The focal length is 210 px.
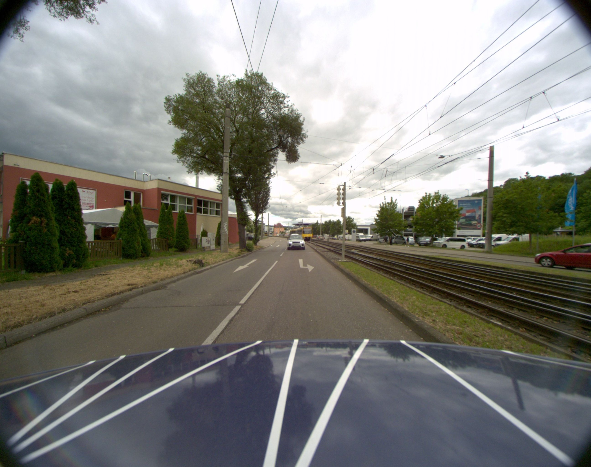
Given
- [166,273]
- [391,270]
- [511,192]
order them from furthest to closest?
[511,192]
[391,270]
[166,273]

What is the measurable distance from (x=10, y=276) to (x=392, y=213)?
148 ft

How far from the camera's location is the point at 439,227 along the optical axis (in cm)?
2998

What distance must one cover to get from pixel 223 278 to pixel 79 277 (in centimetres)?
511

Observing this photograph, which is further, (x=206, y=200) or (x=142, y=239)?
(x=206, y=200)

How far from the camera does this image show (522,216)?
2121 cm

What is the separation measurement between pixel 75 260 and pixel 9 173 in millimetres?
14443

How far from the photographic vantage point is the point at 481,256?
19.2 meters

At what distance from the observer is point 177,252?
16253 millimetres

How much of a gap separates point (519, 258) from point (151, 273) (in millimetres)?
26147

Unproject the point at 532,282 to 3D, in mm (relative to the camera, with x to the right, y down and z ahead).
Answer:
(8674, 1711, 7637)

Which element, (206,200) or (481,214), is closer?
(206,200)

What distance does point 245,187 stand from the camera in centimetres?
1801

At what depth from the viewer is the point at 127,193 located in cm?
2423

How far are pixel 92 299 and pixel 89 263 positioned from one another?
596 centimetres

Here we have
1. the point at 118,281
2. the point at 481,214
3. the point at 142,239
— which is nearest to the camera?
the point at 118,281

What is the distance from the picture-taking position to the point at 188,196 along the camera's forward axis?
2397cm

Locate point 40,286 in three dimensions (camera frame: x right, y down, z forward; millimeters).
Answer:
(-8002, 1574, 6478)

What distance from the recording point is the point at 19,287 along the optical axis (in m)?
6.25

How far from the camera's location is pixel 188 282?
7862mm

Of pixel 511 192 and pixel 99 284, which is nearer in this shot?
pixel 99 284

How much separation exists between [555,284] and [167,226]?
2022 centimetres

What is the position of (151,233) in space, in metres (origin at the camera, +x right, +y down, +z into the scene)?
(-10.89, -0.18, 15.59)
